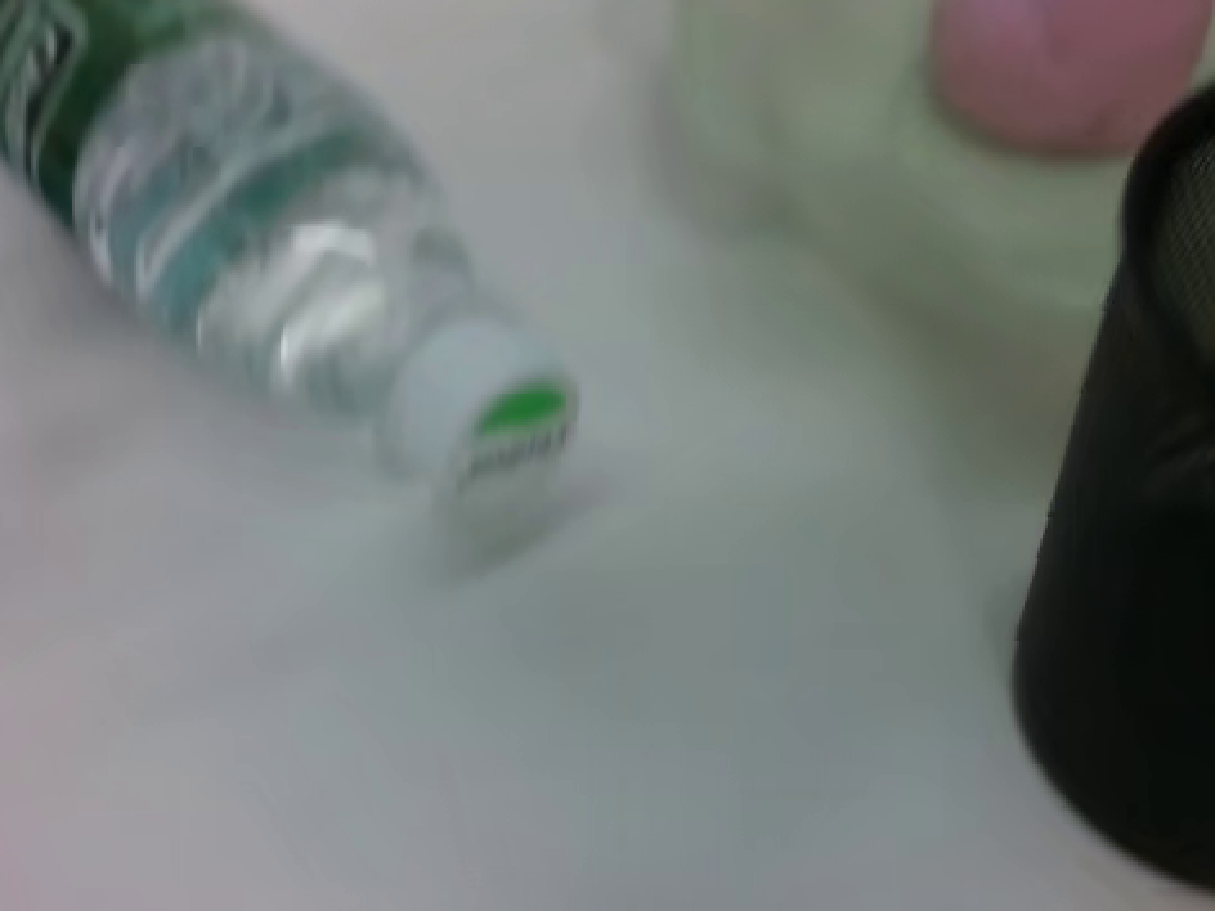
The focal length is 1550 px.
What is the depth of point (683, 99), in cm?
38.7
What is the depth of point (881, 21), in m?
0.392
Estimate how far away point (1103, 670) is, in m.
0.243
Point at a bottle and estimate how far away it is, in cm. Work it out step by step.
Pixel: (245, 207)
Edge pixels: (153, 322), (344, 80)
Apparent size = √((344 − 153)² + (322 − 80)²) = 308 px
Real size ≈ 5.9 cm
Distance = focal length × real size / apparent size = 1550 × 5.9 / 308 = 29.7 cm
